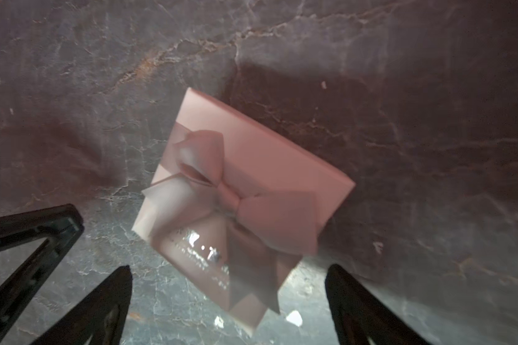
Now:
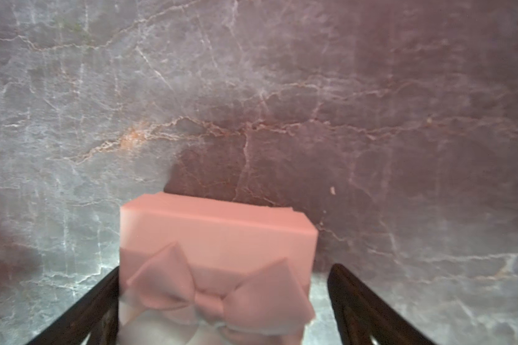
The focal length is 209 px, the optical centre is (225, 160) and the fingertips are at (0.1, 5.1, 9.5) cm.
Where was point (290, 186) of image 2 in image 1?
[280, 87]
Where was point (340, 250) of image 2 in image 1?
[335, 146]
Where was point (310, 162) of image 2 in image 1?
[298, 60]
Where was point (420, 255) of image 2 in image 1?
[430, 144]
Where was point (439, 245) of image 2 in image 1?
[454, 130]
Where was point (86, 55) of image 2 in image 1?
[109, 5]
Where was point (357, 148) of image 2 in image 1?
[348, 36]
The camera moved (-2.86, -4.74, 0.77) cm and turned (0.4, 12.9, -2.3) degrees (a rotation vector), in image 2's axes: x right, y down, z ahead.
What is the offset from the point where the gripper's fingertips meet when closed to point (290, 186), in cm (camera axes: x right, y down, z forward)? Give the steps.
Same point in image 1: (280, 87)
Lens distortion: small
Without the rotation = (280, 87) rotated by (-0.4, -12.9, 2.3) degrees = (234, 92)
Shift in y = 92 − 186 = -94 px
Pixels from centre = 92 − 160 = -68 px
Depth = (focal length × move down − pixels from centre × move ahead) ÷ shift = (209 × (-4.74) − (-68) × 0.77) ÷ (-94) = (-990.66 − (-52.36)) ÷ (-94) = -938.3 ÷ (-94) = 10.0 cm
Right of the camera = (x − centre x) × depth ÷ focal length = (290 − 225) × 10.0 ÷ 209 = 3.1 cm
Down from the camera = (y − centre y) × depth ÷ focal length = (186 − 160) × 10.0 ÷ 209 = 1.2 cm
From the fingertips = (right, down, depth) − fingertips = (3.1, 1.2, 10.0) − (0.1, 5.1, 9.5) = (3.0, -3.9, 0.5) cm
Would the fingertips close on that exact spot? no
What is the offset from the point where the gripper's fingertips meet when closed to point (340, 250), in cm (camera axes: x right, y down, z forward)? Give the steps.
Same point in image 1: (335, 146)
Lens distortion: small
Without the rotation = (335, 146) rotated by (-0.4, -12.9, 2.3) degrees = (281, 152)
Shift in y = 152 − 250 = -98 px
Pixels from centre = 152 − 160 = -8 px
Depth = (focal length × move down − pixels from centre × move ahead) ÷ shift = (209 × (-4.74) − (-8) × 0.77) ÷ (-98) = (-990.66 − (-6.16)) ÷ (-98) = -984.5 ÷ (-98) = 10.0 cm
Right of the camera ≈ 5.5 cm
Down from the camera ≈ 4.1 cm
From the fingertips = (right, down, depth) − fingertips = (5.5, 4.1, 10.0) − (0.1, 5.1, 9.5) = (5.4, -1.0, 0.5) cm
Would the fingertips close on that exact spot? no
